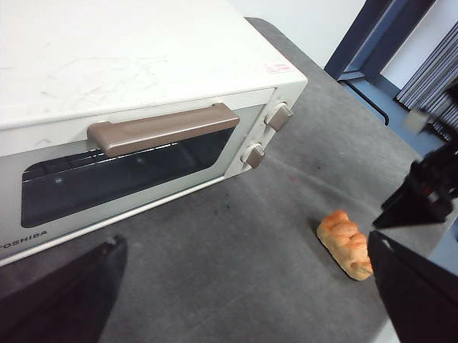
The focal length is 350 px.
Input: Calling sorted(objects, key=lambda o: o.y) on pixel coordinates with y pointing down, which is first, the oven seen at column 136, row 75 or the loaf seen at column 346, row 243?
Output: The oven
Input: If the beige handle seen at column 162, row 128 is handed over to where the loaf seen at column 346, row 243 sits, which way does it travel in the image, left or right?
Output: Right
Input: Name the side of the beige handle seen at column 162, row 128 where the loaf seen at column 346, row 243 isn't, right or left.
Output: Left
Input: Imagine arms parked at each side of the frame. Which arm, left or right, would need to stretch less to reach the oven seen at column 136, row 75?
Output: Left
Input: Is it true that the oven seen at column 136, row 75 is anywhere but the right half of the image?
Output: Yes
